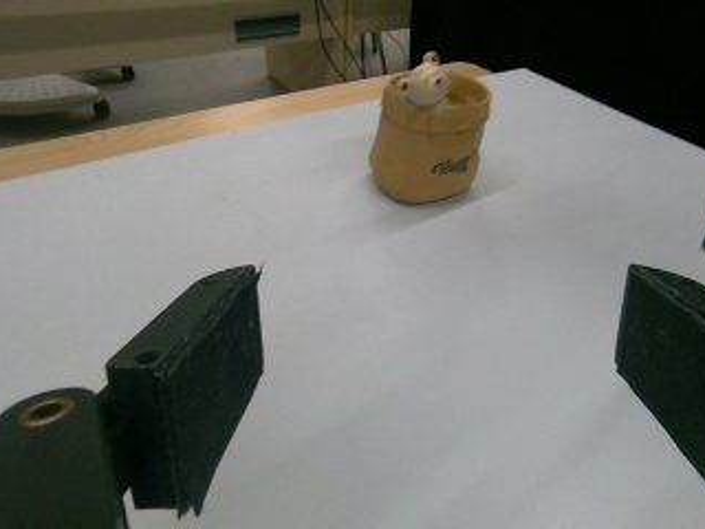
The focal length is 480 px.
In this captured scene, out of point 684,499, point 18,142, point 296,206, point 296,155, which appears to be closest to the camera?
point 684,499

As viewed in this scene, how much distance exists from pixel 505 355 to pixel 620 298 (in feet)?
0.322

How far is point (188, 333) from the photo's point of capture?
0.073m

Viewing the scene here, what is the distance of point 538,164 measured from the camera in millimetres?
420

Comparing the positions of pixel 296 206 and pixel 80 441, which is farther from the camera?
pixel 296 206

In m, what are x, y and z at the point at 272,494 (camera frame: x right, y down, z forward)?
(-0.033, 0.096, 0.201)

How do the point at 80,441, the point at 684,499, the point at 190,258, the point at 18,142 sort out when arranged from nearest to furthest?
the point at 80,441, the point at 684,499, the point at 190,258, the point at 18,142

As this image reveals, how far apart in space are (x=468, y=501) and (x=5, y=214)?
33.8 centimetres

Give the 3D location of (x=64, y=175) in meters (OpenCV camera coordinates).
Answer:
(-0.214, -0.067, 0.373)

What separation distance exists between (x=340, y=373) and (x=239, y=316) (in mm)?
166

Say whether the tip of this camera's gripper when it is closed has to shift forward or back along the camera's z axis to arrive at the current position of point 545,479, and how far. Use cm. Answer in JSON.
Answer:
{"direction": "forward", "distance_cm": 9.3}

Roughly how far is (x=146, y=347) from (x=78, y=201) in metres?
0.329

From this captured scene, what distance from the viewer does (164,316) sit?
80 millimetres

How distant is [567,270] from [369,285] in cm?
13.5

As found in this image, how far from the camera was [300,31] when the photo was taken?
60.21 inches

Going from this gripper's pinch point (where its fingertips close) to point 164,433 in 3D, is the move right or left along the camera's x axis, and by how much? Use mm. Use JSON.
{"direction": "left", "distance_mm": 44}

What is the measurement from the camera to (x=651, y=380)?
84 millimetres

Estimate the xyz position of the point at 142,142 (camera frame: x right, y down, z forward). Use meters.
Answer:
(-0.192, -0.112, 0.455)

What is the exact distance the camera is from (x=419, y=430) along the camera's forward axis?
0.223m

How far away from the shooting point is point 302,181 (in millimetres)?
380

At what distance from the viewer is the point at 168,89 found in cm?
197.3

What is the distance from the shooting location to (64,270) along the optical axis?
0.976 ft

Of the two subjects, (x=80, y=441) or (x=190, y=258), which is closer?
(x=80, y=441)

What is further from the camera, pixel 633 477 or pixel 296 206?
pixel 296 206

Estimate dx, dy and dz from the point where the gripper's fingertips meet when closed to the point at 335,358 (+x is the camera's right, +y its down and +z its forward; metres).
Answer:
(-0.027, 0.042, 0.141)

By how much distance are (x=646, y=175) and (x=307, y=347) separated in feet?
1.155

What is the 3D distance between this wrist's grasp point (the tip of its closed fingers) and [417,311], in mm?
170
